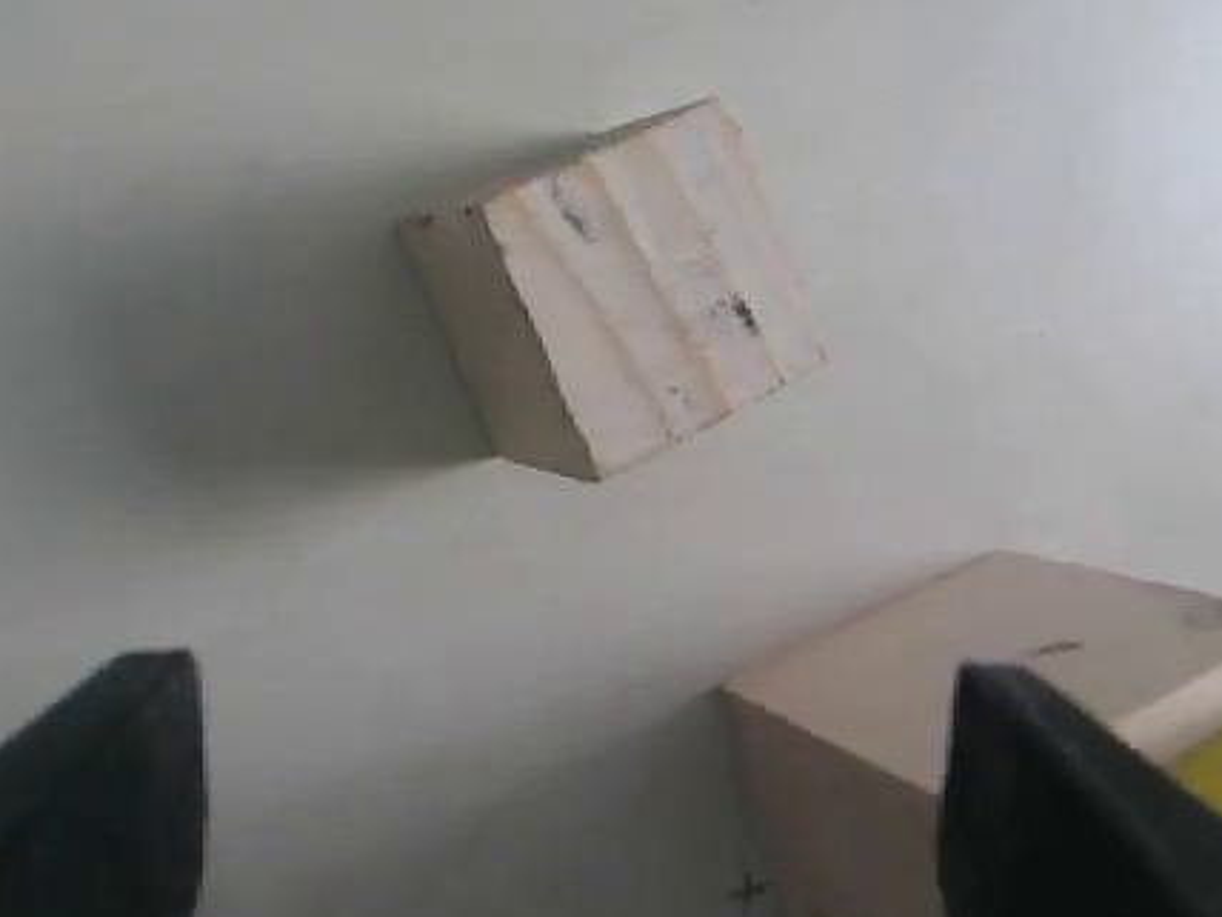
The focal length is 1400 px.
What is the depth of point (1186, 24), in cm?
34.1
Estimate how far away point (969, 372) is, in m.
0.319
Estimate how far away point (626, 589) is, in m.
0.287
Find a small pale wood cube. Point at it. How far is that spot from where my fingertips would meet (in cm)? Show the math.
Where the fingertips would meet: at (597, 762), depth: about 12.0 cm
Small pale wood cube: at (618, 295), depth: about 22.9 cm
Ahead = object depth - fingertip depth = 22.9 - 12.0 = 10.9 cm
Right of the fingertips: about 0.5 cm
Down from the fingertips: about -4.7 cm
Distance = sqrt(ahead^2 + right^2 + down^2) = sqrt(10.9^2 + 0.5^2 + (-4.7)^2) = 11.9 cm
